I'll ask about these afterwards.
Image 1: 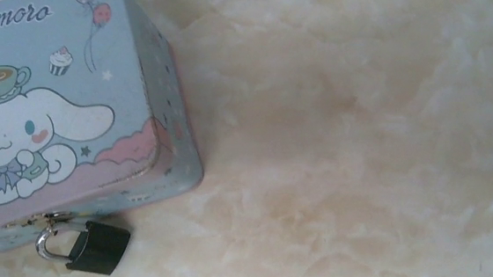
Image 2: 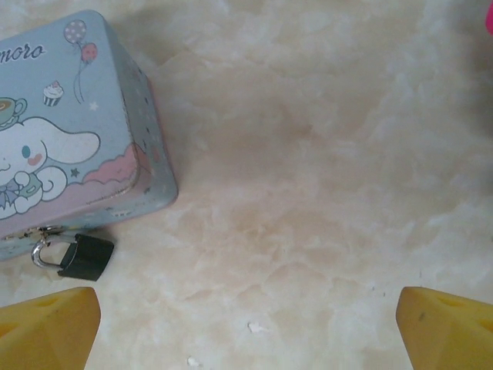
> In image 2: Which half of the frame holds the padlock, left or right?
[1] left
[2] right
1
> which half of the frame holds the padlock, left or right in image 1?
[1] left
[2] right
1
